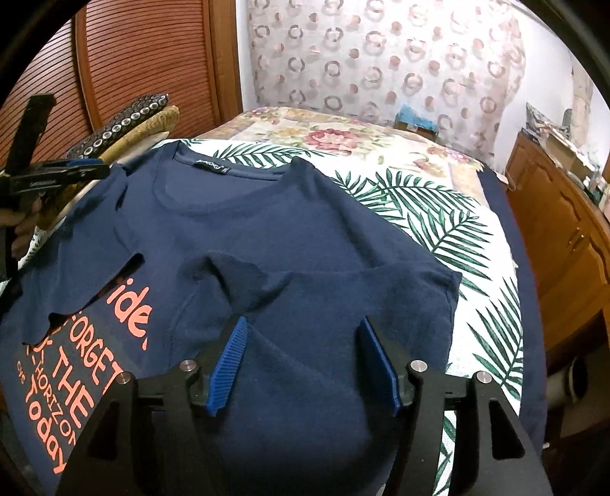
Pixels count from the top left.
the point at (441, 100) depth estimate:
121.9 cm.
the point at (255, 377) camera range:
10.0 cm.
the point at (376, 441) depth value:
7.8 cm.
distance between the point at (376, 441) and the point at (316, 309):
7.4 cm.
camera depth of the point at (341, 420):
8.7 cm.
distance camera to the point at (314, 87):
152.9 cm.
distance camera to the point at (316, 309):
12.6 cm.
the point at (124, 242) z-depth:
16.8 cm.
